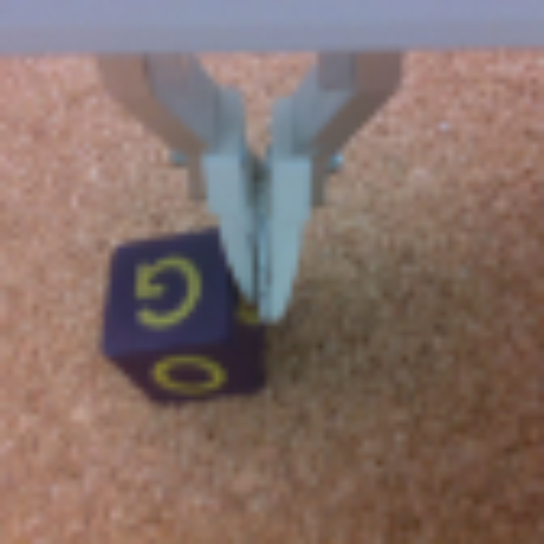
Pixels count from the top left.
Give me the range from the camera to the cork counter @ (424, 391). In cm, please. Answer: 18.7cm
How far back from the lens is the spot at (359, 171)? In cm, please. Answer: 23.0cm
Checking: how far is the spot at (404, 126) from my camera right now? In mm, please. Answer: 234mm
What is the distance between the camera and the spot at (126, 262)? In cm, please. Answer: 18.3cm
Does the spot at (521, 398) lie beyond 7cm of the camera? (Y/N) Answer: Y
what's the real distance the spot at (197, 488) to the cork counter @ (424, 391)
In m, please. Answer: 0.067m
